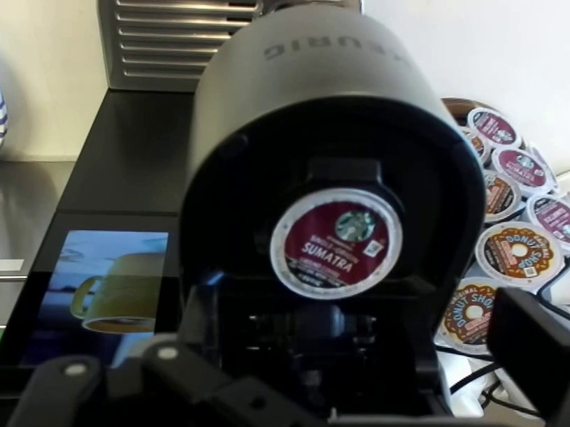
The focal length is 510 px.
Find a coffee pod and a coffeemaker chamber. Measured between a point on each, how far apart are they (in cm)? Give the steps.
Coffee pod: at (336, 244), depth ≈ 19.7 cm
Coffeemaker chamber: at (245, 203), depth ≈ 19.5 cm
Gap in the image plane ≈ 3.8 cm
Depth gap = 19.7 - 19.5 = 0.2 cm
Distance = √(gap in the image plane² + depth gap²) = √(3.8² + 0.2²) = 3.8 cm
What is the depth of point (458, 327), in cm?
31.4
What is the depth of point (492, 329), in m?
0.160
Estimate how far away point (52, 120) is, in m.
0.478
